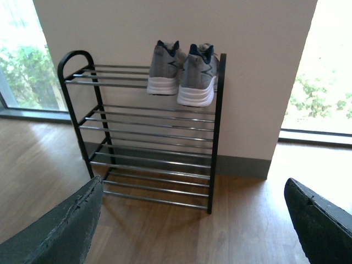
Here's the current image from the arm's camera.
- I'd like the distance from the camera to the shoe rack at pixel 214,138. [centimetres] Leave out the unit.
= 62.4
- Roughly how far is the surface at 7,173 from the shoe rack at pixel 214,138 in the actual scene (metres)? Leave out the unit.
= 1.059
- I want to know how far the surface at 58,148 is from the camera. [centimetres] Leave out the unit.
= 123.4
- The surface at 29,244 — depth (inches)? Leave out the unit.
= 2.4
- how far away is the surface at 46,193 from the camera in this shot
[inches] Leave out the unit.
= 37.6
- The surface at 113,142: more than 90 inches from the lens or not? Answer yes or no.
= no
